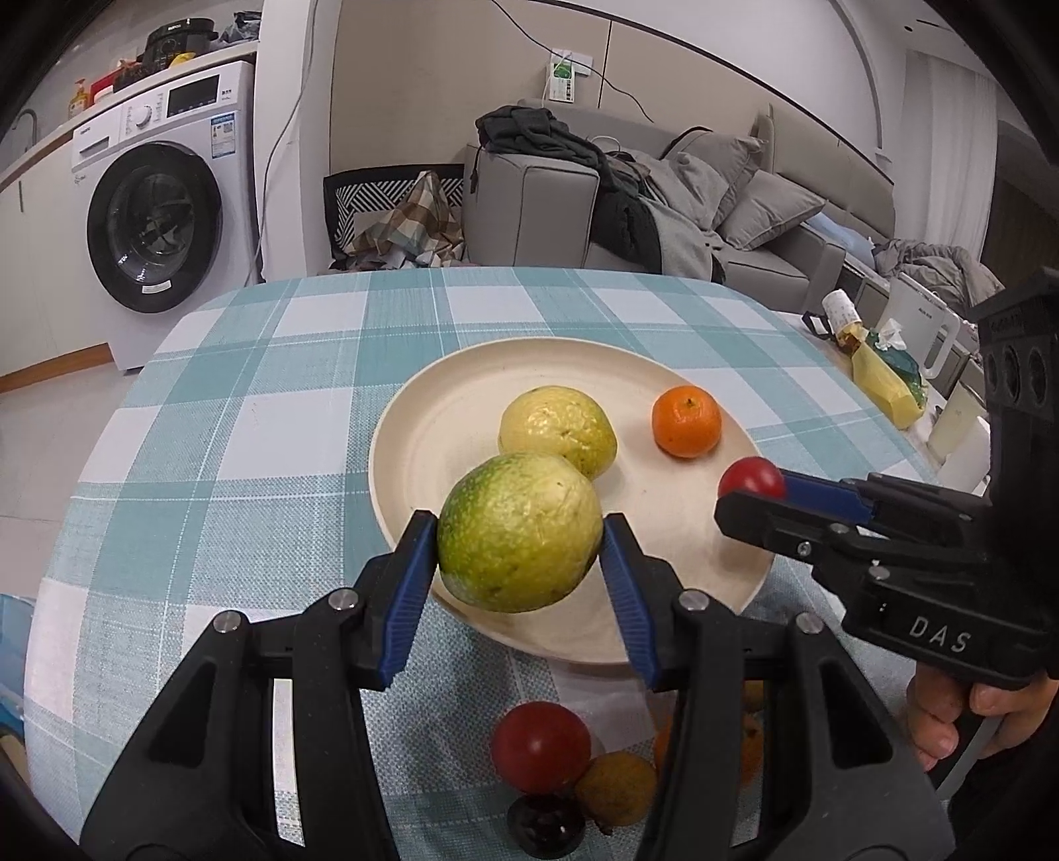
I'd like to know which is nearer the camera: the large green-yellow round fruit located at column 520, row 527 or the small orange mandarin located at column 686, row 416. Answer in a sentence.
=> For the large green-yellow round fruit located at column 520, row 527 versus the small orange mandarin located at column 686, row 416, closer to the camera is the large green-yellow round fruit.
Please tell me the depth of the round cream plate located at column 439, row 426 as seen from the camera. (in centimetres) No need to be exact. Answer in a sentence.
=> The range from the camera to the round cream plate located at column 439, row 426 is 21 cm.
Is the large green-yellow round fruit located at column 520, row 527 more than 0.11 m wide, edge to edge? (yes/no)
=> No
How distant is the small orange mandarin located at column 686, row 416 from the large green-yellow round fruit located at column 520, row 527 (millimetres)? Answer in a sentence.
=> The vector from the large green-yellow round fruit located at column 520, row 527 to the small orange mandarin located at column 686, row 416 has a length of 137 mm.
